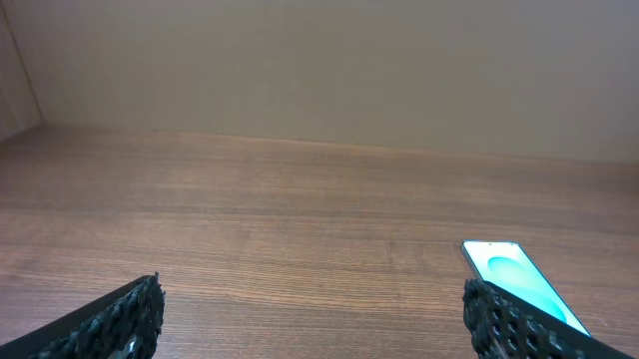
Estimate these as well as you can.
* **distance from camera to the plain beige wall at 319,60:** 55.5 centimeters.
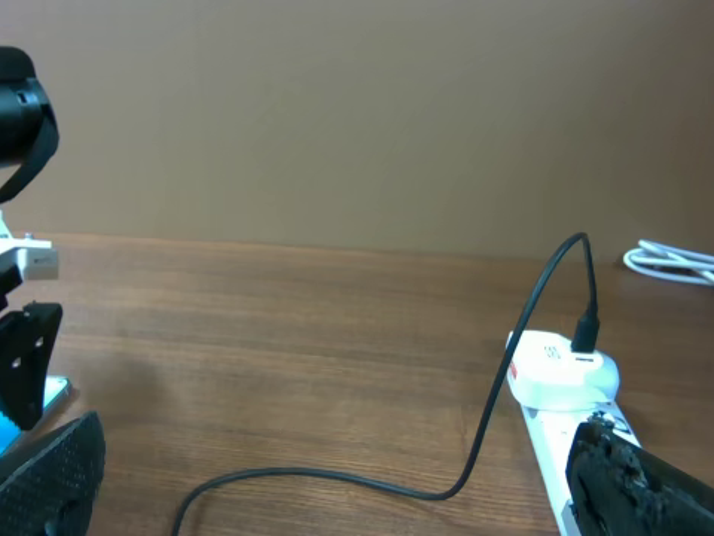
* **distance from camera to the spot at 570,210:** 61.3 centimeters.
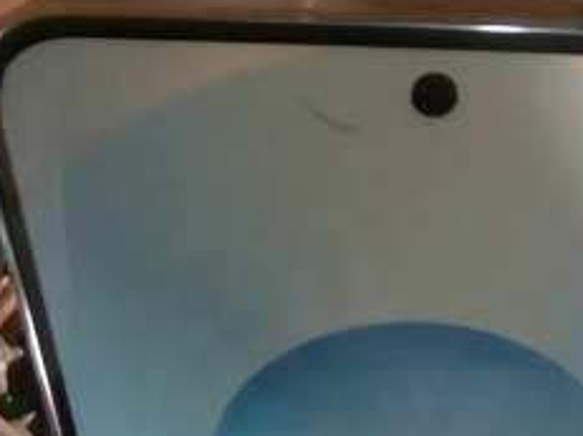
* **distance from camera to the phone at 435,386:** 7.6 centimeters.
